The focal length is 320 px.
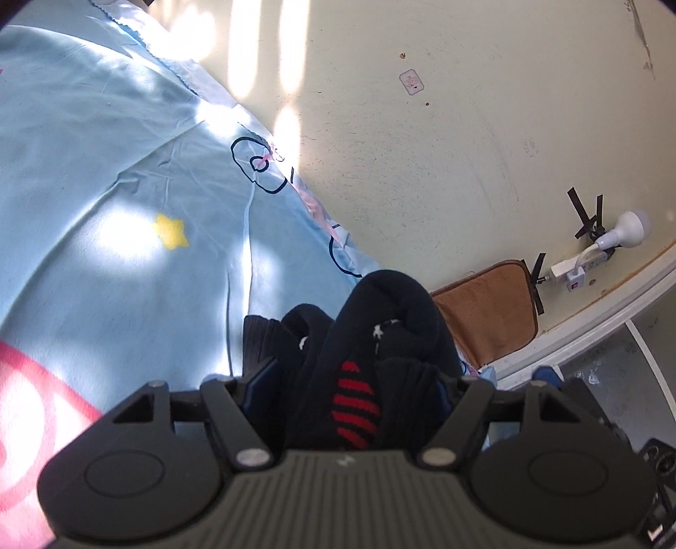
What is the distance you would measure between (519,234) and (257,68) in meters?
0.524

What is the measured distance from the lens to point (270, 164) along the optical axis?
329 mm

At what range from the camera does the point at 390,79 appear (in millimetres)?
343

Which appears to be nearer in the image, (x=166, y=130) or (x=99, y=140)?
(x=99, y=140)

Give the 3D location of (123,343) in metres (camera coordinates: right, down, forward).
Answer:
(-0.097, 0.022, 0.111)

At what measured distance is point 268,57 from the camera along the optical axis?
31.0 cm

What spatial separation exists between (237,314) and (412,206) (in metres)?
0.373

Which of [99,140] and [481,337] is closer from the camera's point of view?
[99,140]

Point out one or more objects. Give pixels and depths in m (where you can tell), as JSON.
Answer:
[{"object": "light blue bedsheet", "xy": [106, 178], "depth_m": 0.132}, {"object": "brown cushion", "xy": [486, 313], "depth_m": 0.640}, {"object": "bunched dark knitted garment", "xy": [380, 321]}]

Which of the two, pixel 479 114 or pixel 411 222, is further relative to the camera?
pixel 411 222

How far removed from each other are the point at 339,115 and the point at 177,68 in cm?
22.2

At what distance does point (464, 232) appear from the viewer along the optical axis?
521 mm

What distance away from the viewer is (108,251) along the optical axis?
0.121 metres

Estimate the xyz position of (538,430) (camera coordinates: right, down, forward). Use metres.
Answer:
(0.047, 0.034, 0.062)

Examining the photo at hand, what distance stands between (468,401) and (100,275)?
0.157 meters

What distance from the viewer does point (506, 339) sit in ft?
2.387

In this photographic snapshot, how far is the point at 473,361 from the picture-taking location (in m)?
0.772

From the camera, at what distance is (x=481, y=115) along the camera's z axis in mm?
378
